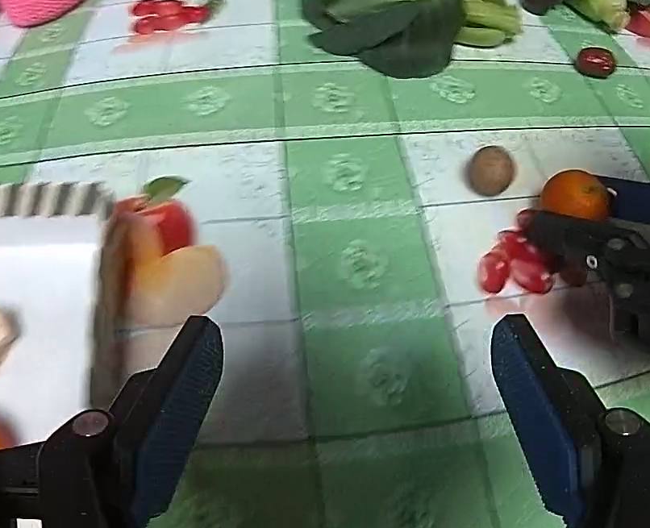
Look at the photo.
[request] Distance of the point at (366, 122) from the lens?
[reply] Estimated at 9.6 in.
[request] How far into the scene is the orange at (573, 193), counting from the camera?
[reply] Around 7.3 in.
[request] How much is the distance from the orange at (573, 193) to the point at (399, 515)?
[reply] Best guess: 5.6 in.
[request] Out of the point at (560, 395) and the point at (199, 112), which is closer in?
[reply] The point at (560, 395) is closer.
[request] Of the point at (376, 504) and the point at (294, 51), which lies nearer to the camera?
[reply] It looks like the point at (376, 504) is nearer.
